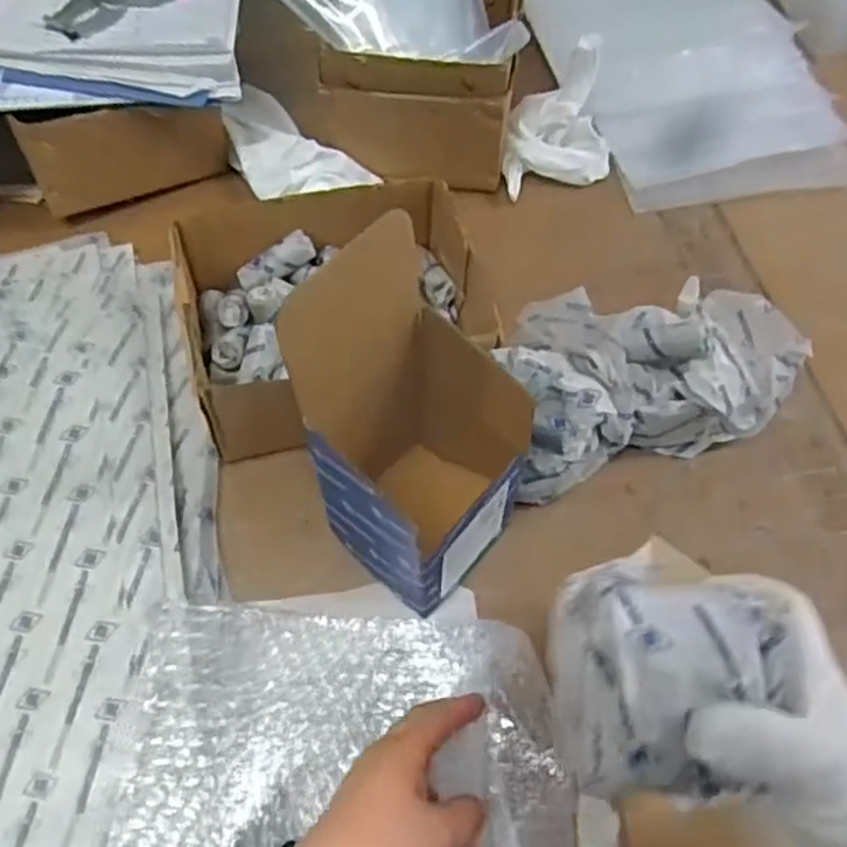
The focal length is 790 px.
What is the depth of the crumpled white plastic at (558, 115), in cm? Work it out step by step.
Opposite edges: (583, 36), (583, 185)
Physical size ≈ 12.6 cm
Size in pixels = 185 − 36 = 149 px
Distance from the camera = focal length × physical size / size in pixels = 790 × 12.6 / 149 = 66.8 cm
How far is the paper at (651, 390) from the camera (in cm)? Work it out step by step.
Opposite edges: (532, 430), (811, 343)
Physical size ≈ 20.0 cm
Size in pixels = √((811 − 532)² + (430 − 343)²) = 292 px
Distance from the camera = focal length × physical size / size in pixels = 790 × 20.0 / 292 = 54.1 cm
